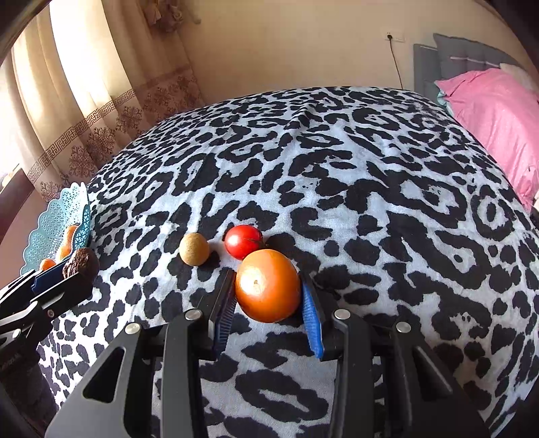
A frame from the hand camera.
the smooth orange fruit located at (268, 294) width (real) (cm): 3.4
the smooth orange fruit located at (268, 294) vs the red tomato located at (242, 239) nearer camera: smooth orange fruit
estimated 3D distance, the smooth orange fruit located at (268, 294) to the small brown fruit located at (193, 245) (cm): 8.4
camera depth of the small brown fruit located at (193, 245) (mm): 156
